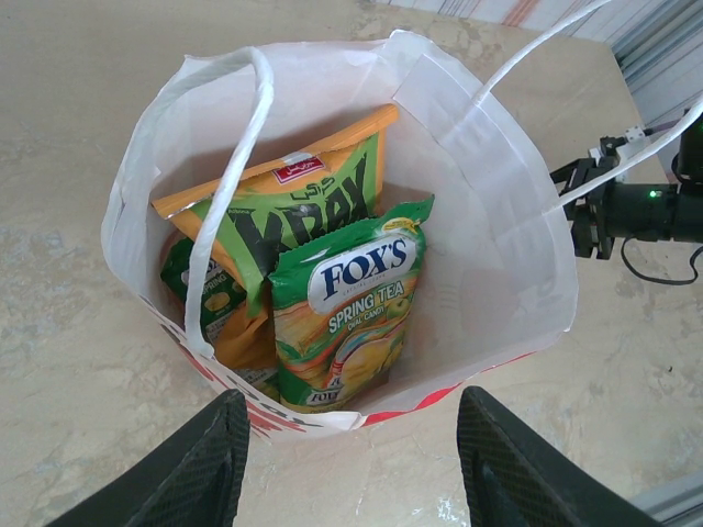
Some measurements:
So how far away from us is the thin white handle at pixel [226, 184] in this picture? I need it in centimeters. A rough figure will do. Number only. 8
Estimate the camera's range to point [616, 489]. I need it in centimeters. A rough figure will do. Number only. 49
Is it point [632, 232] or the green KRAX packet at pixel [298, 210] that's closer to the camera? green KRAX packet at pixel [298, 210]
